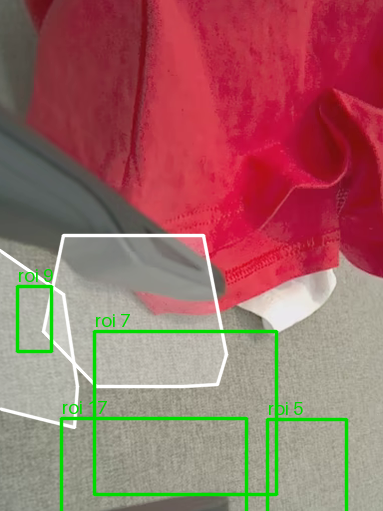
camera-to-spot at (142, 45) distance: 167 mm.
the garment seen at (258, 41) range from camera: 191 mm.
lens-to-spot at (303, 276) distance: 259 mm.
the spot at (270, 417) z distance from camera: 240 mm.
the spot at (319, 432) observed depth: 266 mm.
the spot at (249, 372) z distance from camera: 241 mm.
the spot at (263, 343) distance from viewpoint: 256 mm.
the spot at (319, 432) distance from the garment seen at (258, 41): 195 mm.
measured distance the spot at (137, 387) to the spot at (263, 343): 84 mm.
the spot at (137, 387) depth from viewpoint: 197 mm.
